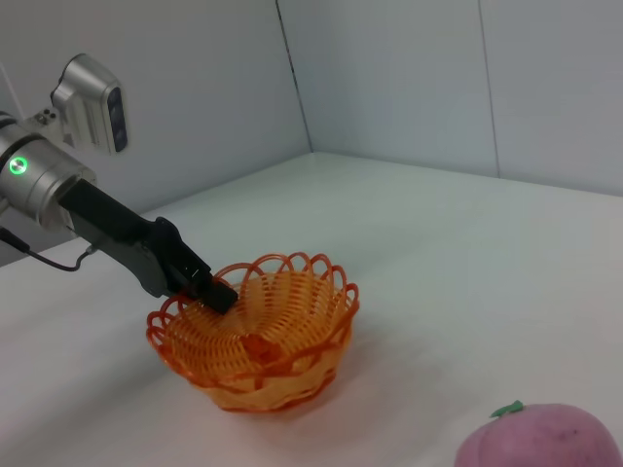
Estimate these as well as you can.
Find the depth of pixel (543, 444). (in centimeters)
about 21.7 cm
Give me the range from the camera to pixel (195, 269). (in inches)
about 16.3 in
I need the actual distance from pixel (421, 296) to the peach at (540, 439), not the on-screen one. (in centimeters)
about 23.2 cm
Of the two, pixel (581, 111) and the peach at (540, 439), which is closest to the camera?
the peach at (540, 439)
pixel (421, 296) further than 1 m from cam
nope
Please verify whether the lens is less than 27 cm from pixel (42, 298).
nope
